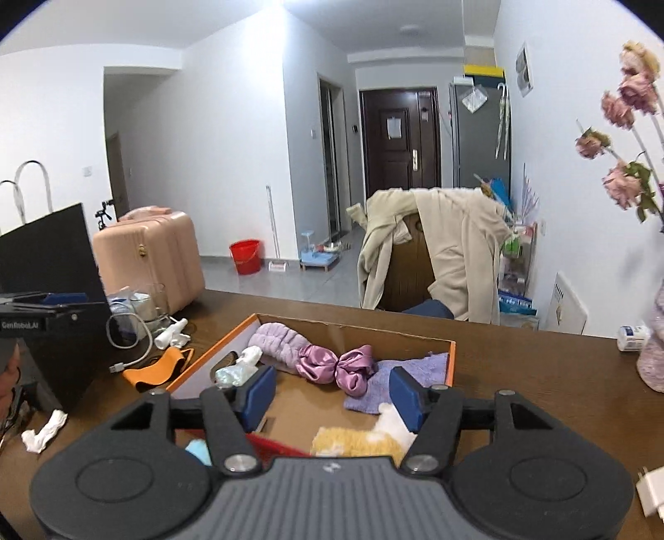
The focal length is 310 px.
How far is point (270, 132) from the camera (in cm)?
252.4
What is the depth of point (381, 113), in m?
4.010
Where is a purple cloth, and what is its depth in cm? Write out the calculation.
Position in the image: (319, 366)
Endpoints: (297, 371), (375, 371)
Size in the image = 375 - 297 = 78 px
True size: about 11.5 cm
Distance from the camera = focal length * true size / size in the image = 310 * 11.5 / 78 = 45.7 cm
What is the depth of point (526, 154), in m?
1.710
